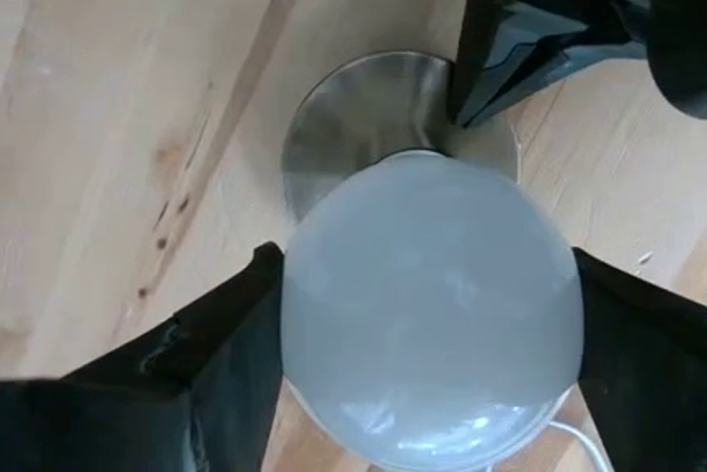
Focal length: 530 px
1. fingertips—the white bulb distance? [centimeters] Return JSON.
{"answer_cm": 2.1}
